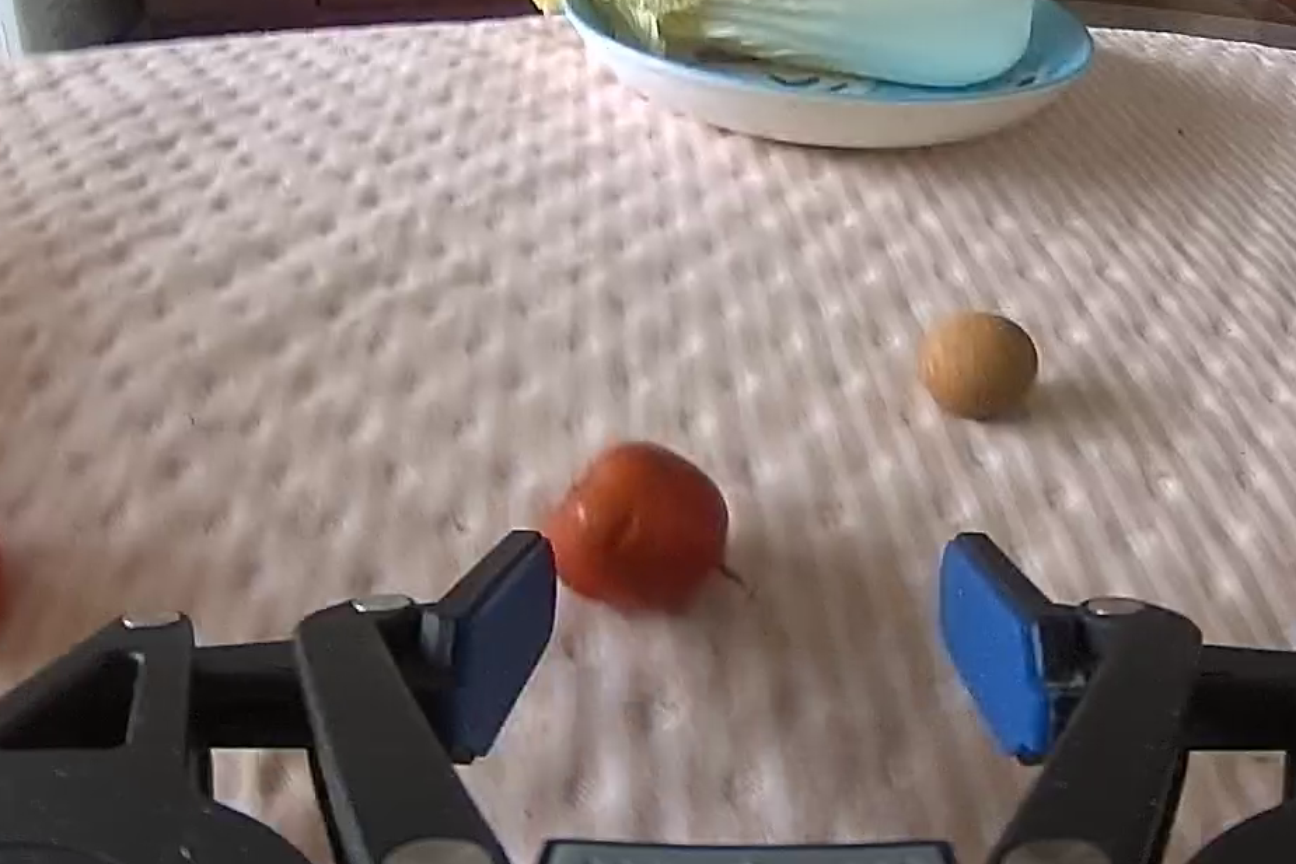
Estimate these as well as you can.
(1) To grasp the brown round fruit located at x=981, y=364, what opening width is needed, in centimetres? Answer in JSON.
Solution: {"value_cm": 2.7}
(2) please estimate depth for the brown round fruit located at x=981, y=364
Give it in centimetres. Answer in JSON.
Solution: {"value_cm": 22.8}
